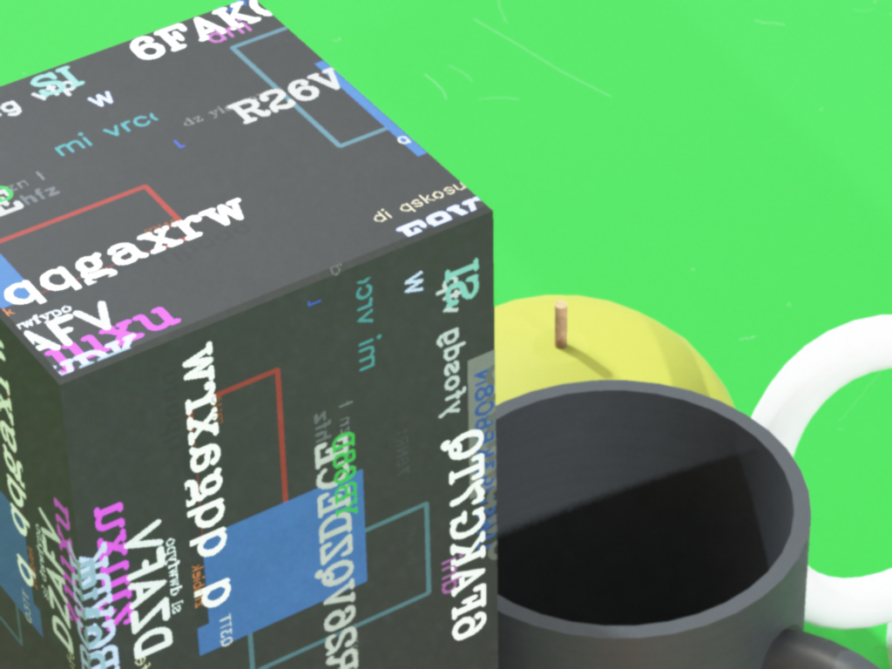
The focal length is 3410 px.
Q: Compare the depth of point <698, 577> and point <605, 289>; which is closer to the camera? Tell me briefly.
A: Point <698, 577> is closer to the camera.
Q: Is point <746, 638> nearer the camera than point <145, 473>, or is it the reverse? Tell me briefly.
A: Point <145, 473> is closer to the camera.
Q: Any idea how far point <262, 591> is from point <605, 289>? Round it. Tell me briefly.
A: 28 centimeters
